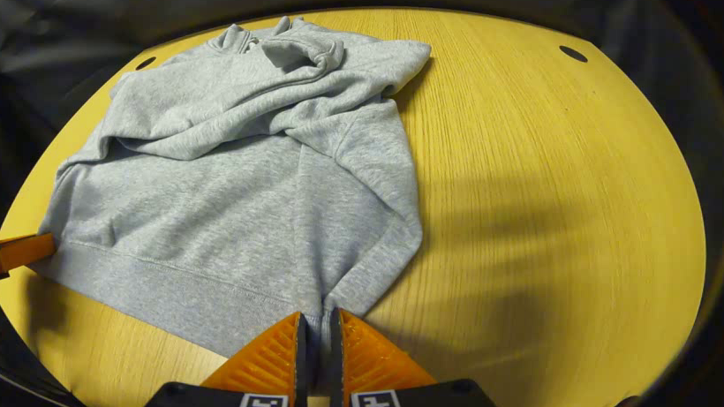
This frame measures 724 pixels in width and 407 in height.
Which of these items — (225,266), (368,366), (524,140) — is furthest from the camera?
(524,140)

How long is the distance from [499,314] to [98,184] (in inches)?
14.27

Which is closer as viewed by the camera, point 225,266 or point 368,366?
point 368,366

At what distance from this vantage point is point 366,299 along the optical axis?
144mm

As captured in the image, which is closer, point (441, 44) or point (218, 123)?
point (218, 123)

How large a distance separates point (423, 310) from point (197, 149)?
22.1cm

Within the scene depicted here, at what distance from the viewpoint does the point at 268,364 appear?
8.5 centimetres

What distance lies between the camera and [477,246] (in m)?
0.169

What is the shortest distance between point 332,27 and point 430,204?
37.6 cm

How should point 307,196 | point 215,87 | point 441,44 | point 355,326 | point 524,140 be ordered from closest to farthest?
point 355,326, point 307,196, point 524,140, point 215,87, point 441,44

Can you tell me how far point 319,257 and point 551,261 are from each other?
0.154 m

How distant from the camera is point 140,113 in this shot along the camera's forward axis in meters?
0.209

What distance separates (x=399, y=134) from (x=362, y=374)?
0.178 metres

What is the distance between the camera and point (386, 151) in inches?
7.76

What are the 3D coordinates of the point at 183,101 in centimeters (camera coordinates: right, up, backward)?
(-18.0, 12.2, -23.2)

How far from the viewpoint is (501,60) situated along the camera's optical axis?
0.289 metres

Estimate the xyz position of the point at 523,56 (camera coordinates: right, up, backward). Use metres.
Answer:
(0.236, 0.222, -0.296)

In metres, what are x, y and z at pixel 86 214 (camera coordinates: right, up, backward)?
(-0.255, -0.013, -0.172)

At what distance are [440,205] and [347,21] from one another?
0.397 meters

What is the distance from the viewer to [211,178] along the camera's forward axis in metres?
0.194

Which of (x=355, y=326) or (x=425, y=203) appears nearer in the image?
(x=355, y=326)

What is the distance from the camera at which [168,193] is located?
0.186 metres

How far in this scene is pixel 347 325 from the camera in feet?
0.399
